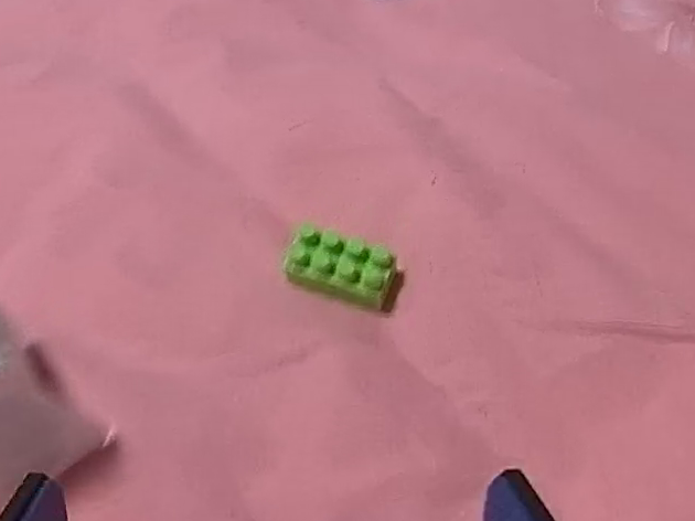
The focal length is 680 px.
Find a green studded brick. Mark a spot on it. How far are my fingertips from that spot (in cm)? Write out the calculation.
Where the fingertips would meet: at (276, 501), depth ≈ 12.9 cm
Green studded brick: at (355, 270), depth ≈ 26.7 cm
Ahead = object depth - fingertip depth = 26.7 - 12.9 = 13.8 cm
Right of the fingertips ≈ 3.2 cm
Down from the fingertips ≈ -5.4 cm
Straight-line distance = √(ahead² + right² + down²) = √(13.8² + 3.2² + (-5.4)²) = 15.2 cm
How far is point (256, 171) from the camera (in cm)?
32.6
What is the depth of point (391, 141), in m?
0.33
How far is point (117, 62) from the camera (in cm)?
39.8
